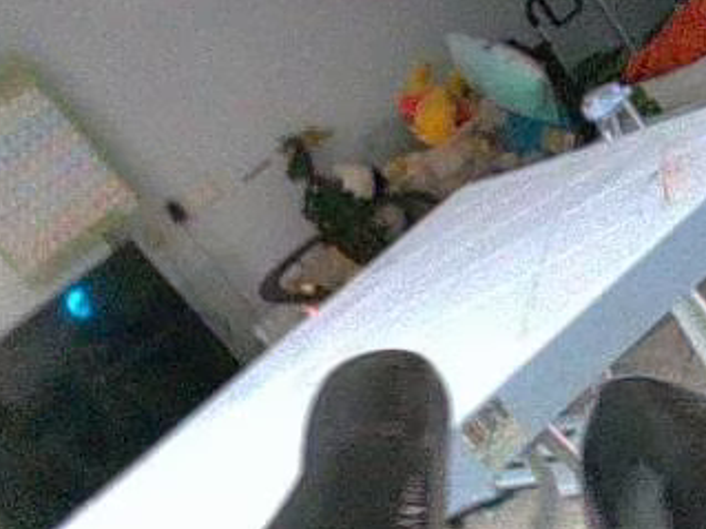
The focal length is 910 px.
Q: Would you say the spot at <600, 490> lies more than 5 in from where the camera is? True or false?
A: false
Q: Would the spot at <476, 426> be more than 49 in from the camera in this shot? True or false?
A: false
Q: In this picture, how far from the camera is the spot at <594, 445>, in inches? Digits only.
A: 3.6
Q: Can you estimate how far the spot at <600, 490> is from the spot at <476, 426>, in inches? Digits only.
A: 17.2
